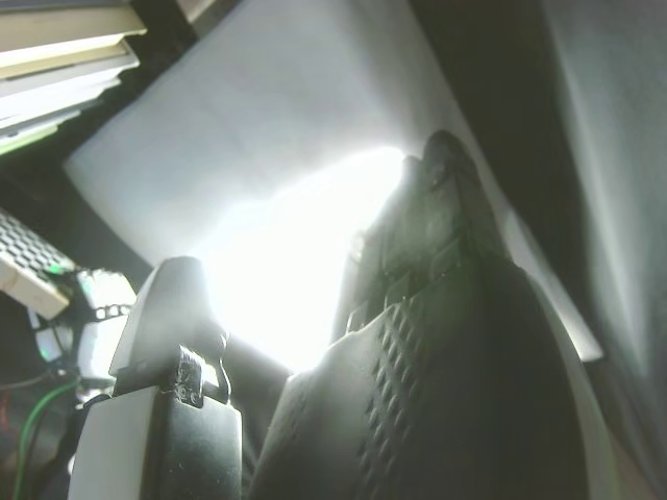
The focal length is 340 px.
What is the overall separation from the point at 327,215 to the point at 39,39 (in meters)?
0.287

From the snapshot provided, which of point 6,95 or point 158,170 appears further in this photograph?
point 158,170

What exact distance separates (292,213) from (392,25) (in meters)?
0.224

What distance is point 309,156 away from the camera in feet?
1.252

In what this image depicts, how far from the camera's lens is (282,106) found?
14.04 inches

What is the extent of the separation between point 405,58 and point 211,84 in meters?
0.205

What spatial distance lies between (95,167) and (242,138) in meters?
0.246

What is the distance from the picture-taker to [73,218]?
532 mm

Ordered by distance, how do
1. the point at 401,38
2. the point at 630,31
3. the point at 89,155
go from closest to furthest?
the point at 630,31 → the point at 401,38 → the point at 89,155

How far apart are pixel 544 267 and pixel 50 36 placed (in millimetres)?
636

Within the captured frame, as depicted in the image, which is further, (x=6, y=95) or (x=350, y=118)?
(x=350, y=118)

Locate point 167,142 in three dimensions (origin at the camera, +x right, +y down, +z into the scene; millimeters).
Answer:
(-231, -151, 418)

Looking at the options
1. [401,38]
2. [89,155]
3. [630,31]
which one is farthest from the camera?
[89,155]

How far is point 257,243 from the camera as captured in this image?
47.0 centimetres

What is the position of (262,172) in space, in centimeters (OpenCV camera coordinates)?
(-11.2, -11.1, 40.6)

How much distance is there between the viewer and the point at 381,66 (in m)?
0.326

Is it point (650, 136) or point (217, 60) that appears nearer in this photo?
point (650, 136)

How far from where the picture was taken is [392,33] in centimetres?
32.1

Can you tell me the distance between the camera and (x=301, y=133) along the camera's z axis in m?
0.368

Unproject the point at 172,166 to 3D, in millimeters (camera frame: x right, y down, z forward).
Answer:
(-233, -126, 433)

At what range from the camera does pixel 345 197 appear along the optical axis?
402 mm

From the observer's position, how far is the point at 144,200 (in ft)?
1.559

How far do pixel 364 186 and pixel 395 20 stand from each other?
0.159 metres
